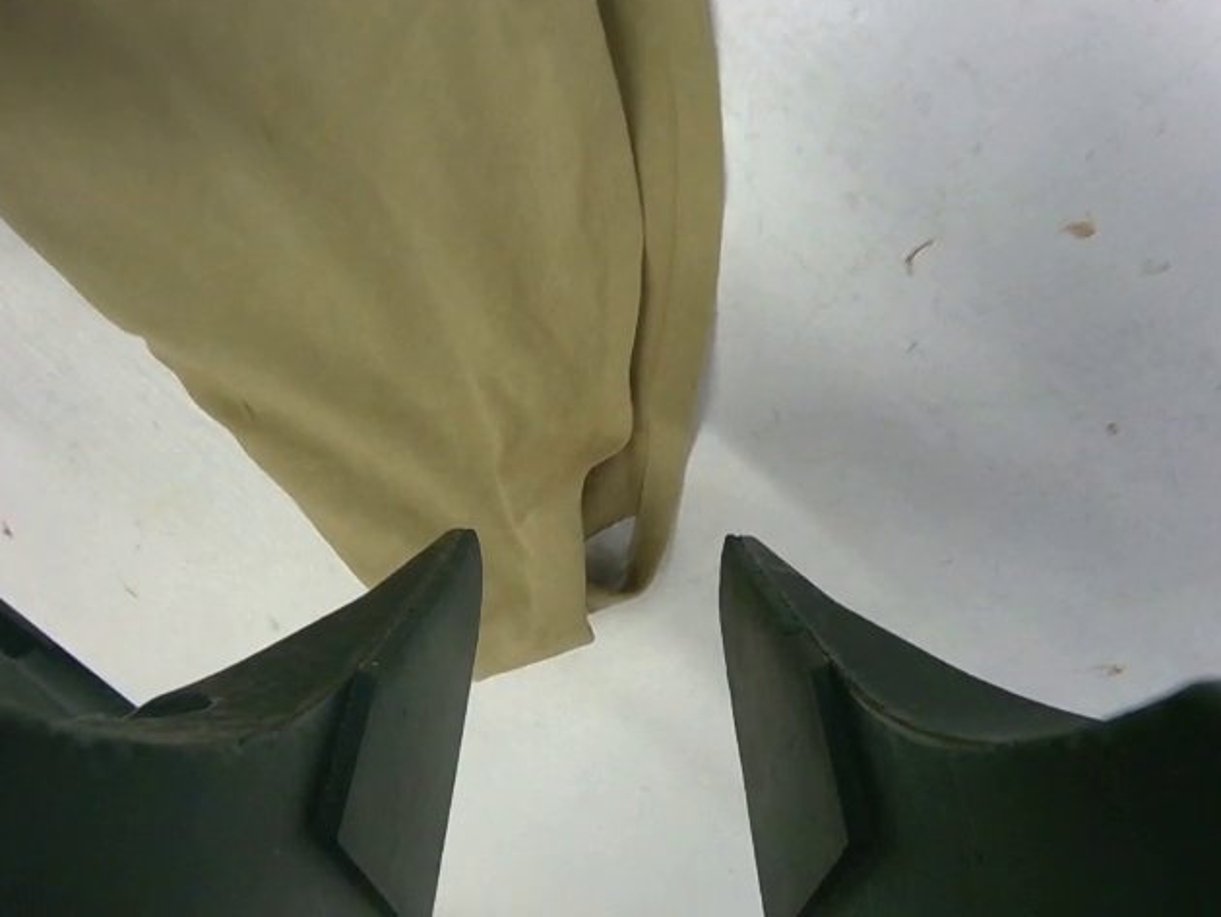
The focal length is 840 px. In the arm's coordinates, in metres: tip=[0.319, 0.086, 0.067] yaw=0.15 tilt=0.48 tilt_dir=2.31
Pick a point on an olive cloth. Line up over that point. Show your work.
Olive cloth: at (371, 189)
Where the gripper would land: (666, 422)
Offset right in the picture ~ -0.068 m
Offset up in the picture ~ 0.050 m
Picture right, in the arm's axes = (cos(yaw), sin(yaw)) = (cos(0.15), sin(0.15)) = (0.989, 0.149)
Picture up, in the arm's axes = (-sin(yaw), cos(yaw)) = (-0.149, 0.989)
Move = offset right * picture right + offset up * picture up = -0.068 * (0.989, 0.149) + 0.050 * (-0.149, 0.989) = (-0.075, 0.039) m
Goal = tip + move = (0.319, 0.086) + (-0.075, 0.039) = (0.244, 0.125) m
Length of the move = sqrt((-0.075)**2 + 0.039**2) = 0.085 m
Lined up before the move (within 0.02 m)? 0.085 >= 0.02, so no
